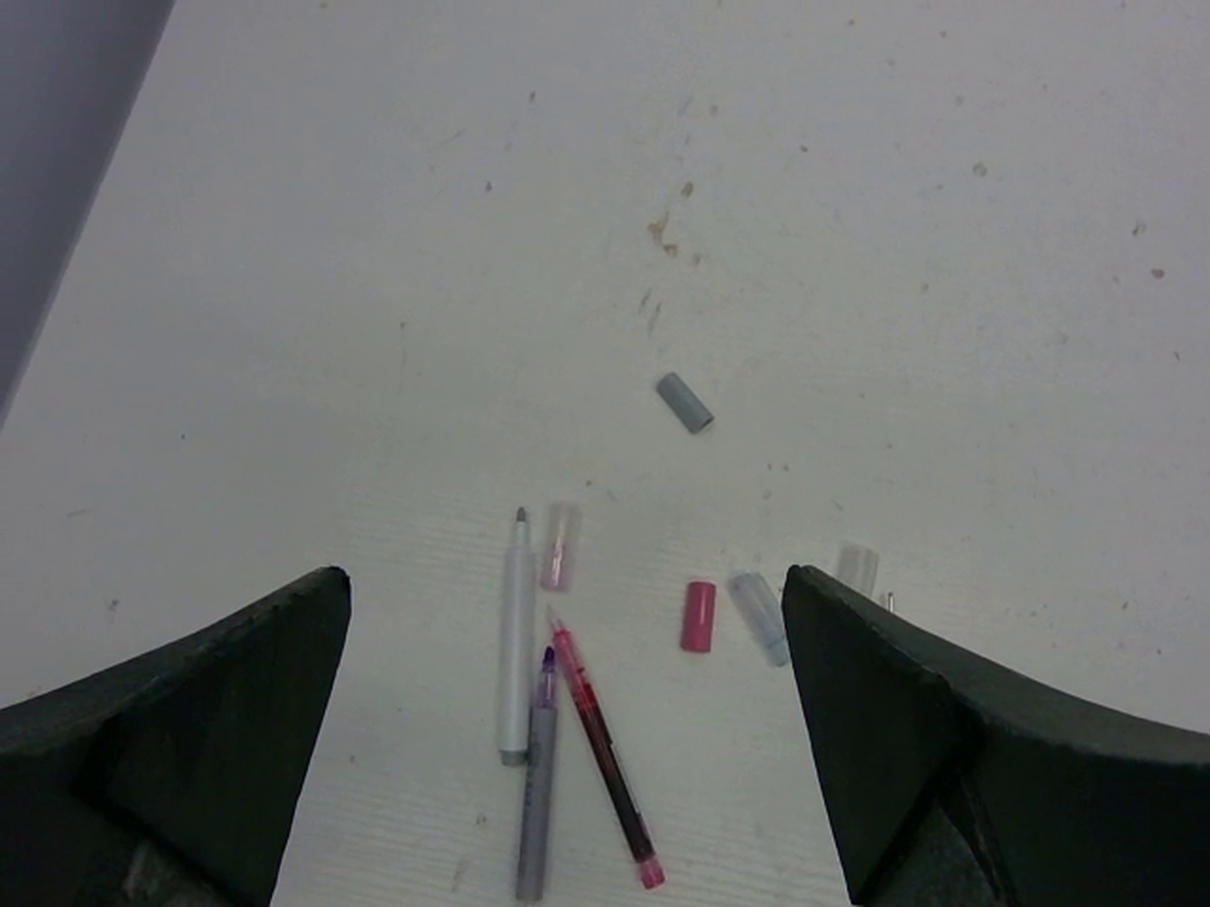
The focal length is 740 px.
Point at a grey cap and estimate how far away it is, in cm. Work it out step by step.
Position in the image: (674, 392)
Opposite edges: (662, 378), (705, 428)
Span in pixels = √((705 − 662)² + (428 − 378)²) = 66 px
True span ≈ 3.2 cm
Depth = focal length × true span ÷ span in pixels = 740 × 3.2 ÷ 66 = 35.9 cm
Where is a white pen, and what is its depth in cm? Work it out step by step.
Position in the image: (518, 599)
Opposite edges: (512, 764), (520, 509)
Span in pixels = √((520 − 512)² + (764 − 509)²) = 255 px
True span ≈ 10.9 cm
Depth = focal length × true span ÷ span in pixels = 740 × 10.9 ÷ 255 = 31.6 cm
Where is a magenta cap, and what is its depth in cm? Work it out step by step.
Position in the image: (700, 596)
Opposite edges: (695, 650), (701, 580)
Span in pixels = √((701 − 695)² + (650 − 580)²) = 70 px
True span ≈ 3.1 cm
Depth = focal length × true span ÷ span in pixels = 740 × 3.1 ÷ 70 = 32.8 cm
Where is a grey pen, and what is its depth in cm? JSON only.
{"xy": [543, 718], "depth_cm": 31.2}
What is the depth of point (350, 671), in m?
0.32
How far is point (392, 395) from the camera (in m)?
0.36
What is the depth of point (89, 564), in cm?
33.2
